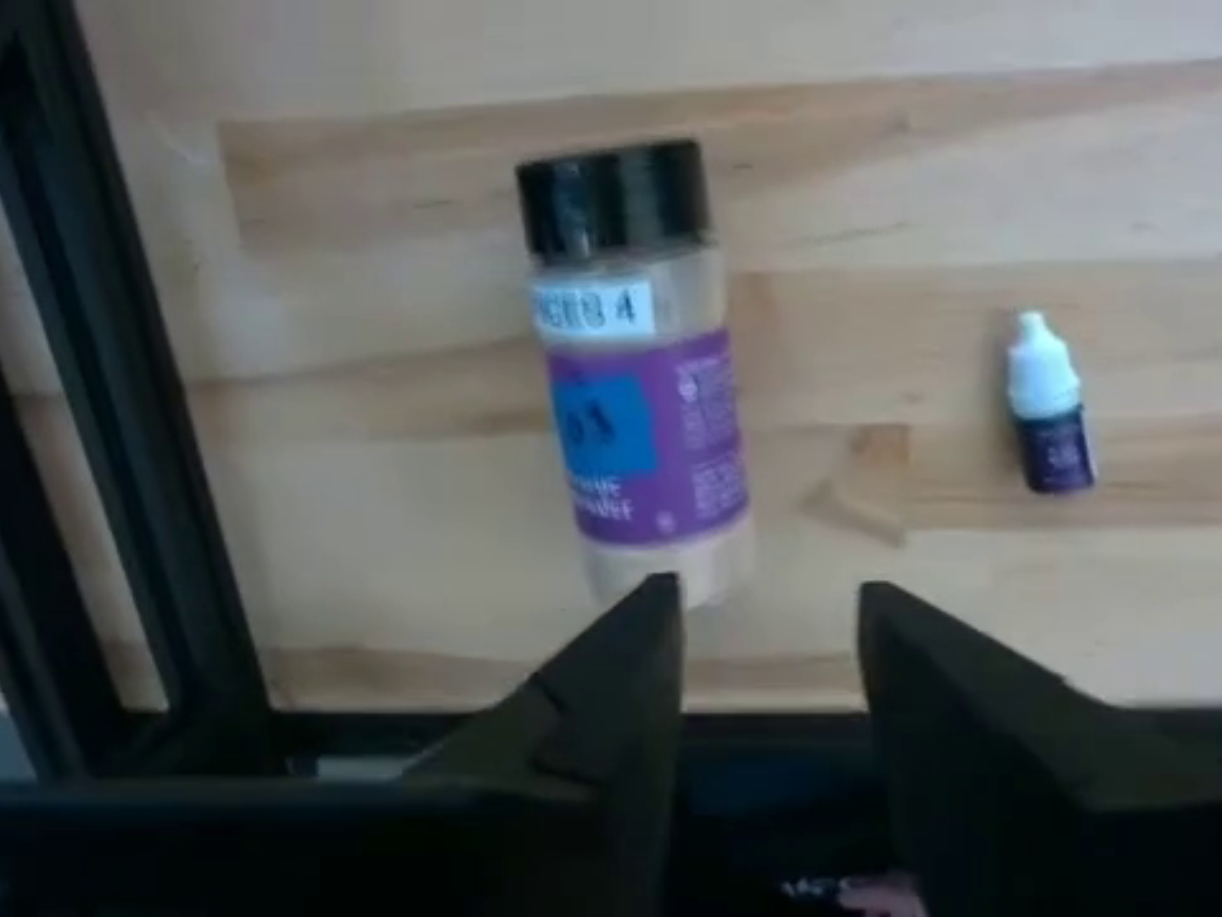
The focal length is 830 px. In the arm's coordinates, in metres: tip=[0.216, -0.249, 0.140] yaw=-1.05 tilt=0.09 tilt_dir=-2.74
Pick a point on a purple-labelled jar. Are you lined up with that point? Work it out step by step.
Purple-labelled jar: at (627, 378)
Where the gripper would land: (738, 334)
Gap right in the image ≈ -0.026 m
Gap up in the image ≈ 0.003 m
Image right, in the arm's axes = (cos(yaw), sin(yaw)) = (cos(-1.05), sin(-1.05)) = (0.498, -0.867)
Image up, in the arm's axes = (-sin(yaw), cos(yaw)) = (0.867, 0.498)
Move = gap right × image right + gap up × image up = -0.026 × (0.498, -0.867) + 0.003 × (0.867, 0.498) = (-0.010, 0.024) m
Goal = tip + move = (0.216, -0.249) + (-0.010, 0.024) = (0.206, -0.225) m
Length of the move = √((-0.010)² + 0.024²) = 0.026 m
Lined up (within 0.02 m)? 0.026 ≥ 0.02, so no
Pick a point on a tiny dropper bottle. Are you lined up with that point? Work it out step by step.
Tiny dropper bottle: at (1045, 406)
Where the gripper would land: (738, 334)
Gap right in the image ≈ 0.079 m
Gap up in the image ≈ -0.013 m
Image right, in the arm's axes = (cos(yaw), sin(yaw)) = (cos(-1.05), sin(-1.05)) = (0.498, -0.867)
Image up, in the arm's axes = (-sin(yaw), cos(yaw)) = (0.867, 0.498)
Move = gap right × image right + gap up × image up = 0.079 × (0.498, -0.867) + (-0.013) × (0.867, 0.498) = (0.028, -0.075) m
Goal = tip + move = (0.216, -0.249) + (0.028, -0.075) = (0.244, -0.324) m
Length of the move = √(0.028² + (-0.075)²) = 0.080 m
Lined up (within 0.02 m)? 0.080 ≥ 0.02, so no
